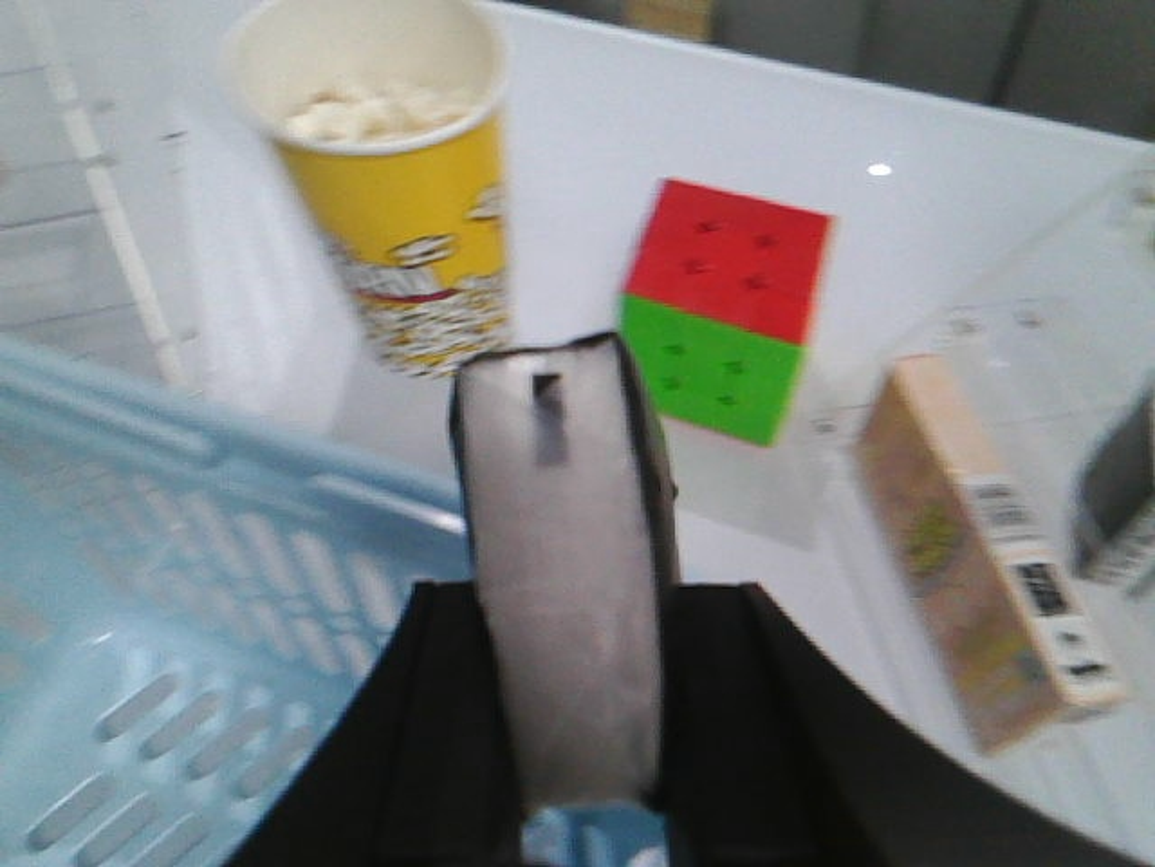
**Question:** in camera coordinates (x right, y down, z forward), what is the position of the yellow popcorn cup? use cm.
**Answer:** (-6.7, -8.3, 36.4)

